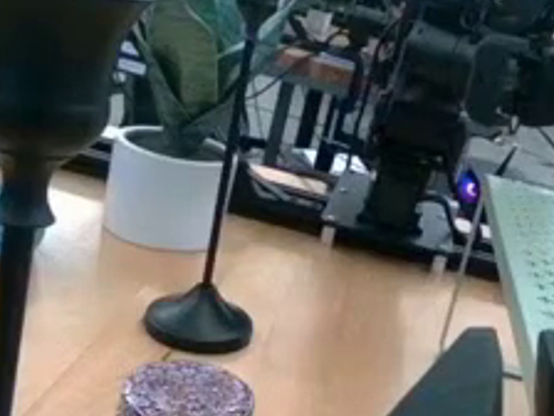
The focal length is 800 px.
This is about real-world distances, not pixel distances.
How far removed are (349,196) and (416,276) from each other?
12.9cm

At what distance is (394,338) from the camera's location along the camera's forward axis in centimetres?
58.4

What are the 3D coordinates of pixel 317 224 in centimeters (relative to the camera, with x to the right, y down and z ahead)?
(4.1, 1.5, 76.0)

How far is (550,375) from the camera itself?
91 mm

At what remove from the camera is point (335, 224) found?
2.436 ft

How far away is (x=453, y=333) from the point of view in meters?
0.612

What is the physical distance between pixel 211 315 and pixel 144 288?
68 mm

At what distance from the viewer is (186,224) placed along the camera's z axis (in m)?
0.652

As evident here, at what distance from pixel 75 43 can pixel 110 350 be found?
0.369 m

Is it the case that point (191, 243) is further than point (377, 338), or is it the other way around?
point (191, 243)

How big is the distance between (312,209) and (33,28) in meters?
0.622

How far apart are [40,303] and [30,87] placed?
1.336 feet

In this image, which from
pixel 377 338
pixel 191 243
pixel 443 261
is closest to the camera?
pixel 377 338

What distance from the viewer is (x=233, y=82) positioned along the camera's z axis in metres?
0.645

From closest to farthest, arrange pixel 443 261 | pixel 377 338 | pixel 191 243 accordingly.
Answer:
pixel 377 338
pixel 191 243
pixel 443 261

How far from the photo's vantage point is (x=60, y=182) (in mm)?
752

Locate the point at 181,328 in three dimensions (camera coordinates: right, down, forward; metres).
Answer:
(-0.056, 0.075, 0.521)

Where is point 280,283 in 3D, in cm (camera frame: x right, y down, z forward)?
(0.5, 5.9, 63.9)

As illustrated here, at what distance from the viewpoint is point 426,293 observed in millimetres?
675

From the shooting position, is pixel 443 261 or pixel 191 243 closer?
pixel 191 243

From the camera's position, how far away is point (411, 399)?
0.081 m

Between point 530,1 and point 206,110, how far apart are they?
272 mm
